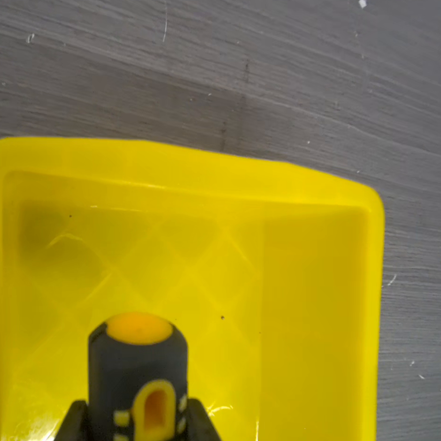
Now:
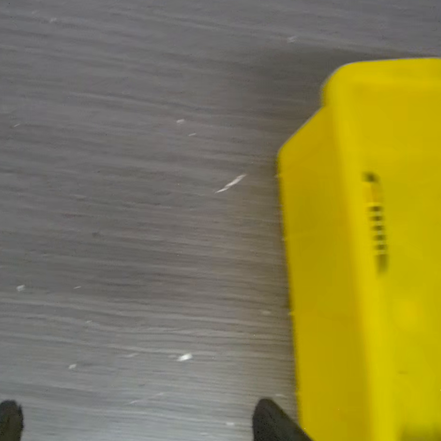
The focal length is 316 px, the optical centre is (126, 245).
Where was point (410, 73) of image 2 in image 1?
[74, 171]
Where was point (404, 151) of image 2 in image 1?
[158, 216]
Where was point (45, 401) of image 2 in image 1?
out of view
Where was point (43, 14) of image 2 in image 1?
out of view
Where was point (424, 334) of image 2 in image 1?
hidden
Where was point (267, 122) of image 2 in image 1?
out of view
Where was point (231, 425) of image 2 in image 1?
out of view
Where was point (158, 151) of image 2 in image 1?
out of view
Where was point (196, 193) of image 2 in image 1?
out of view
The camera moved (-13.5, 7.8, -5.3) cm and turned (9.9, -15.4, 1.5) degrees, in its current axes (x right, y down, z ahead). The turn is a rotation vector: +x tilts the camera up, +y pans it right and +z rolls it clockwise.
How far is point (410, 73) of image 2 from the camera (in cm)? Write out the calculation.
Match in image 1: (74, 171)
Lens distortion: small, but non-square pixels can throw off triangulation
Estimated depth ≈ 16.2 cm
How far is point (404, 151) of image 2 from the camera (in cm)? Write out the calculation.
Match in image 1: (158, 216)
Lens distortion: small, but non-square pixels can throw off triangulation
Estimated depth ≈ 23.0 cm
